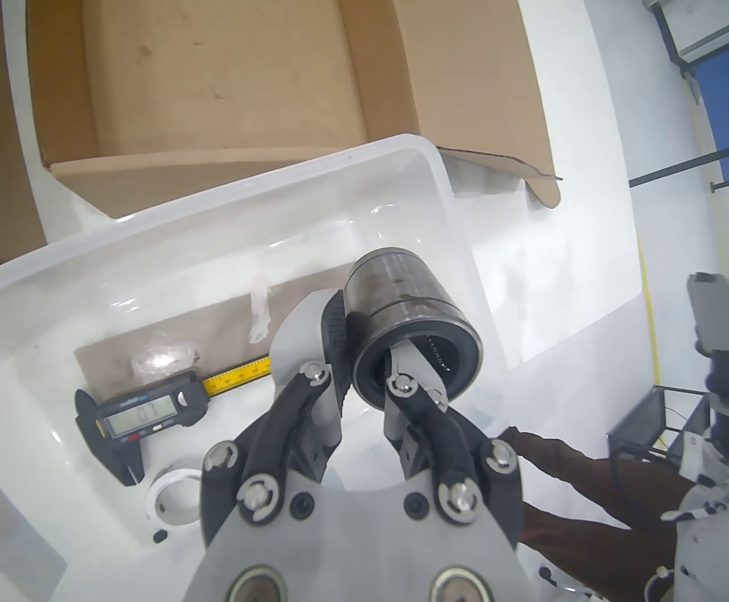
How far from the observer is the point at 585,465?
2.627 feet

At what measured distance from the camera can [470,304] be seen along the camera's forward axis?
17.8 cm

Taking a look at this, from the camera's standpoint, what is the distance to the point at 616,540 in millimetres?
645

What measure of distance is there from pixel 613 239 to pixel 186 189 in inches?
22.15

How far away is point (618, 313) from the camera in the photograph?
1.671 meters

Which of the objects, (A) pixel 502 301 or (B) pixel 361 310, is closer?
(B) pixel 361 310

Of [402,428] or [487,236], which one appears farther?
[487,236]

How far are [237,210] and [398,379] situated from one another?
11.0 centimetres

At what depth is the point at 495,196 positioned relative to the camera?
11.99 inches

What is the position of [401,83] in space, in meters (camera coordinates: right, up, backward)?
(0.031, 0.168, -0.193)

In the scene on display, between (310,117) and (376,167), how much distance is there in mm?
115

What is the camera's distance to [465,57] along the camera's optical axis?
9.03 inches

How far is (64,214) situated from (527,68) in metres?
0.494

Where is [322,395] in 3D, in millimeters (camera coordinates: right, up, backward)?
(-12, -27, -90)

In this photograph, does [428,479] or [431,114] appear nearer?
[428,479]

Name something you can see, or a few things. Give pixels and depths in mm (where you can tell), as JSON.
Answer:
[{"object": "white ring", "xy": [171, 502]}, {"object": "clear bin", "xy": [285, 171]}, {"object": "caliper", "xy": [137, 422], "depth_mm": 169}, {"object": "metal cylinder", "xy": [407, 320], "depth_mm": 105}]

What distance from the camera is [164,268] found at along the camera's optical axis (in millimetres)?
187

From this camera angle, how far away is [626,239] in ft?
1.385
